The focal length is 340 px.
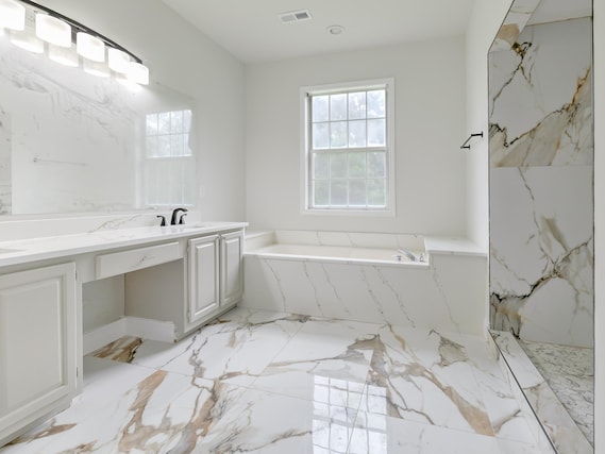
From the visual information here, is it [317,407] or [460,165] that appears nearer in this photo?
[317,407]

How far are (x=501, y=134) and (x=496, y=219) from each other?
1.77 feet

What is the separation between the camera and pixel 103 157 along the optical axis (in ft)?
7.31

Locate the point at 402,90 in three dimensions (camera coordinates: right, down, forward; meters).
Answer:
(1.05, -1.44, 3.59)

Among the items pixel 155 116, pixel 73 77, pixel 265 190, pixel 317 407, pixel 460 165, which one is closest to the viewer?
pixel 317 407

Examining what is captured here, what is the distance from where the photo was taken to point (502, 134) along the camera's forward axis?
2.16m

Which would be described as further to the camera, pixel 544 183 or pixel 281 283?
pixel 281 283

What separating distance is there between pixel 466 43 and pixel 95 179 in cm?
351

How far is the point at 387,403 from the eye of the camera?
1.61 metres

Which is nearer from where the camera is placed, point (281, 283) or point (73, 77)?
point (73, 77)

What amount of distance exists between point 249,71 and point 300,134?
40.3 inches

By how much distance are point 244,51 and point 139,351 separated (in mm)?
3156

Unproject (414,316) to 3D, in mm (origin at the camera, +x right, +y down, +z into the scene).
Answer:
(857, 687, 2618)

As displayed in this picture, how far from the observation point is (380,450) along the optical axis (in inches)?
51.5

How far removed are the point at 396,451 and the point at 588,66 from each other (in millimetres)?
2367

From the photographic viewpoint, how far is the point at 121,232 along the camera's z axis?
7.22 feet

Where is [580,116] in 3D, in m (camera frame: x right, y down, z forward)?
(1.62, -0.65, 2.00)

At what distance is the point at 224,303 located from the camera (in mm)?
2757

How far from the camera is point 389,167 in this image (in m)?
3.68

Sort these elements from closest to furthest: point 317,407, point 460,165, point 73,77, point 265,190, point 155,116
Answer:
point 317,407 < point 73,77 < point 155,116 < point 460,165 < point 265,190

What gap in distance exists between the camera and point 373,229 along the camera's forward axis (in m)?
3.75

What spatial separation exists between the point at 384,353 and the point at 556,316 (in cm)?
107

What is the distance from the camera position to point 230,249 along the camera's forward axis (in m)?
2.81
